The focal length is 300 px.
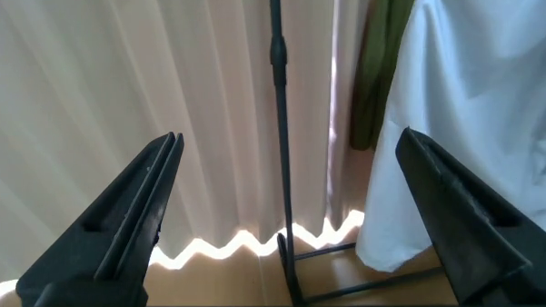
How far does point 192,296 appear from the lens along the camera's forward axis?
107.4 cm

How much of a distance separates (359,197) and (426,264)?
0.352m

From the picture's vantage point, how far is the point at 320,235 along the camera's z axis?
119.5cm

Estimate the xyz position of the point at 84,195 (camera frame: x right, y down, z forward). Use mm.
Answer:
(-582, 130, 887)

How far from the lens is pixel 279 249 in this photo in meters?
1.161

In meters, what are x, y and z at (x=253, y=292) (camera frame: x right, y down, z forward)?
(-0.070, 0.511, 1.078)

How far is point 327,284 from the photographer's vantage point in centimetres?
108.4

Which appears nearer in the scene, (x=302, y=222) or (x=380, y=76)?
(x=380, y=76)

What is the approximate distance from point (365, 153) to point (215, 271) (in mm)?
725

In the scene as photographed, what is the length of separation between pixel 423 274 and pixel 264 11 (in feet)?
3.432

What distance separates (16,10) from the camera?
552mm

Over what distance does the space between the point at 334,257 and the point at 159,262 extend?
706mm

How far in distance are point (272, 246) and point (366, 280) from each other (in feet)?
1.241

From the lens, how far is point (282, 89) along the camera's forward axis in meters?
0.616

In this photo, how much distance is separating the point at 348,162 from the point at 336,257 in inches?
15.85

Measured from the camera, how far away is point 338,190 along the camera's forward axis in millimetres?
1083

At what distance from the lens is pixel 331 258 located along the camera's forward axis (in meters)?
1.161

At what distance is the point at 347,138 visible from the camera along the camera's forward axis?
3.193 feet

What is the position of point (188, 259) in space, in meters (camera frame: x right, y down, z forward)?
(-0.345, 0.433, 1.192)
